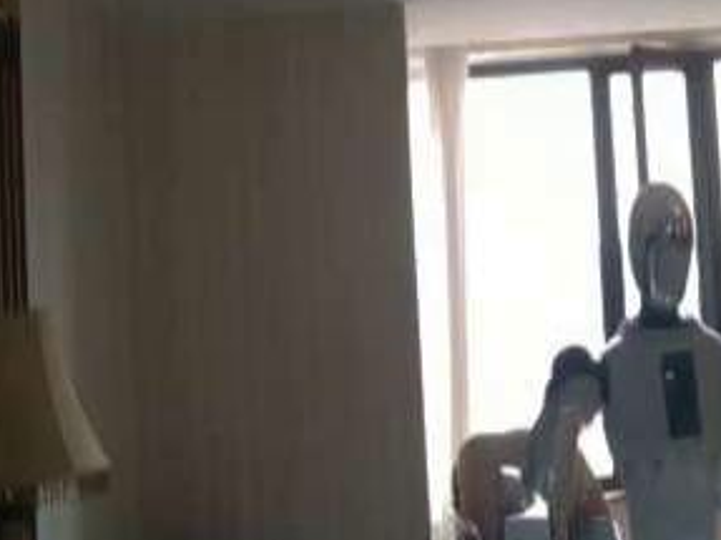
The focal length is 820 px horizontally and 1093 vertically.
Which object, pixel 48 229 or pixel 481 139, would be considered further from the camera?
pixel 481 139

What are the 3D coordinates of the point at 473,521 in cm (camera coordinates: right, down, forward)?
(50.9, 83.7, 361.0)

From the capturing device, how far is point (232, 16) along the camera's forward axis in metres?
3.605

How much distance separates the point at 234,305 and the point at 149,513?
0.683m

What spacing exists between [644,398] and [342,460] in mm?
1819

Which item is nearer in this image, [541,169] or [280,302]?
[280,302]

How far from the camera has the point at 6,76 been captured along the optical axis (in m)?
2.547

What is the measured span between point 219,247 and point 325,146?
1.739ft

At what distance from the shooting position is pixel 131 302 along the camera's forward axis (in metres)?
3.489

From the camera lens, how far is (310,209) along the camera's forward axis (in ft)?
11.533

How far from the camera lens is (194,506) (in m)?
3.373

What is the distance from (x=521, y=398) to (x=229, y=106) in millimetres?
1903

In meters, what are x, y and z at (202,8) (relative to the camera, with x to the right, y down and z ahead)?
(-0.632, -0.814, 3.566)

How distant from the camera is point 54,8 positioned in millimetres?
2951

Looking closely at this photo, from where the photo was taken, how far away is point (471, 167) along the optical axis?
14.819ft

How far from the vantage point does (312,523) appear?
3332mm

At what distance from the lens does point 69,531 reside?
282.1cm

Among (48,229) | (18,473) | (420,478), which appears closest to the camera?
(18,473)

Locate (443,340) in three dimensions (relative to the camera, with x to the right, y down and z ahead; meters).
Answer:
(0.442, 0.272, 4.247)

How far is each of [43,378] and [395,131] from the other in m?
1.864

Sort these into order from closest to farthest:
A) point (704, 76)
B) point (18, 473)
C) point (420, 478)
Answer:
point (18, 473)
point (420, 478)
point (704, 76)

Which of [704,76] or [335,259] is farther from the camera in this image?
[704,76]

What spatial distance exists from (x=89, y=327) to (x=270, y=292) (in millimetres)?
707
